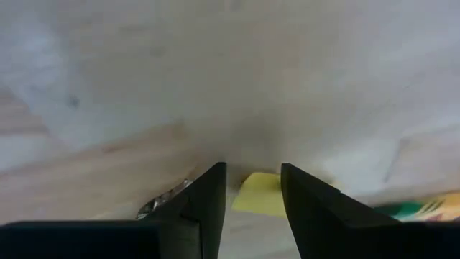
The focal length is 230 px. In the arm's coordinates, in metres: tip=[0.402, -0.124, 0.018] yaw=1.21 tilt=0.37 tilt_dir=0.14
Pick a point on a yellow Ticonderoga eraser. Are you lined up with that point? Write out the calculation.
Yellow Ticonderoga eraser: pixel (259, 184)
Spot straight below the gripper: (249, 160)
Error right in the image ~ 0.005 m
Error up in the image ~ -0.015 m
Image right, in the arm's axes = (cos(yaw), sin(yaw)) = (cos(1.21), sin(1.21)) = (0.353, 0.936)
Image up, in the arm's axes = (-sin(yaw), cos(yaw)) = (-0.936, 0.353)
Move = error right * image right + error up * image up = 0.005 * (0.353, 0.936) + (-0.015) * (-0.936, 0.353) = (0.016, -0.001) m
Goal = tip + move = (0.402, -0.124) + (0.016, -0.001) = (0.418, -0.125) m
Distance to move = sqrt(0.016**2 + (-0.001)**2) = 0.016 m
Lined up (within 0.02 m)? 0.016 < 0.02, so yes
